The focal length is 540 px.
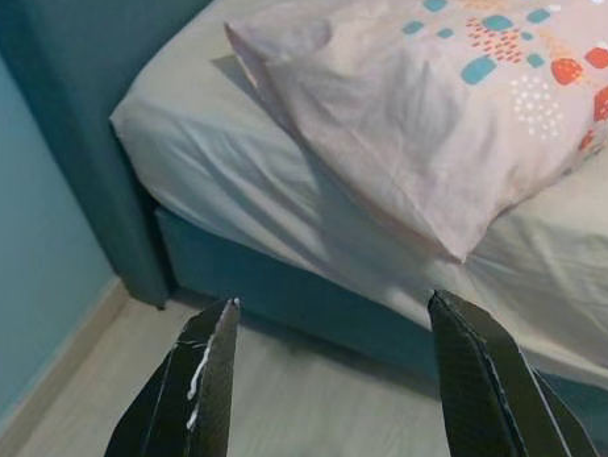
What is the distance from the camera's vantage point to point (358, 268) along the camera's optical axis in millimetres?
643

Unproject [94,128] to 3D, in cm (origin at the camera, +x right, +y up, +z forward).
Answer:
(-27.1, 12.9, 67.9)

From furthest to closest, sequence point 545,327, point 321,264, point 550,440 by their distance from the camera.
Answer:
point 321,264, point 545,327, point 550,440

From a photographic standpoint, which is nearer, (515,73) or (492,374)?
(492,374)

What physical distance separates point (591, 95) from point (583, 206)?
0.107 m

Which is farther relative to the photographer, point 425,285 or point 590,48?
point 425,285

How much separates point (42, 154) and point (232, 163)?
0.940 feet

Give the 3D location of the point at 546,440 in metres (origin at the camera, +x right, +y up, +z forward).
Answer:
(0.032, -0.028, 0.070)

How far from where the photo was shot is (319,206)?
61.1 cm

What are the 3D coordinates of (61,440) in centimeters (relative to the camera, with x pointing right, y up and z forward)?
(-39.1, -34.2, 84.7)

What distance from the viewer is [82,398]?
892mm

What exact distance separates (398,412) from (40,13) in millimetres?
746

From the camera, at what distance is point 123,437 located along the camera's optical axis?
0.074m

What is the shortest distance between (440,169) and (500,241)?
0.372 feet

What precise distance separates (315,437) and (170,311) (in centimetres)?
36.2

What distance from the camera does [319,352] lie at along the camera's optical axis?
938 millimetres

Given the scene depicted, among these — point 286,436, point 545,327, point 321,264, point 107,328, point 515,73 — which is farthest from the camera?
point 107,328

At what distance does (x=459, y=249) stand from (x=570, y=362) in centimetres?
24.6

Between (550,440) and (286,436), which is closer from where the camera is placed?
(550,440)

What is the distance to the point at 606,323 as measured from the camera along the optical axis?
544 mm

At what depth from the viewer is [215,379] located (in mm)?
91

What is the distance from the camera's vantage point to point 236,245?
2.489 feet

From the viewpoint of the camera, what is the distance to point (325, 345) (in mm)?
946
